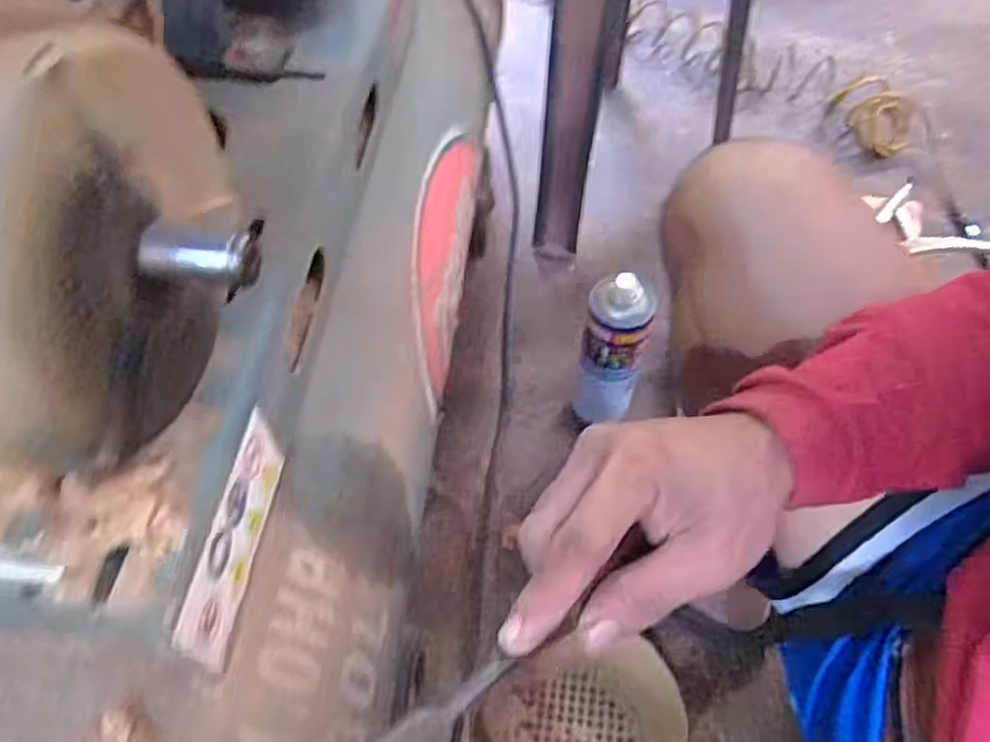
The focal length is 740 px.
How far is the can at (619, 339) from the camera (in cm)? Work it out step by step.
Opposite edges: (627, 271), (601, 423)
Real size ≈ 15.7 cm
Size in the image = √((627 - 601)² + (423 - 271)²) = 154 px
Distance = focal length · real size / size in the image = 740 · 15.7 / 154 = 75.4 cm
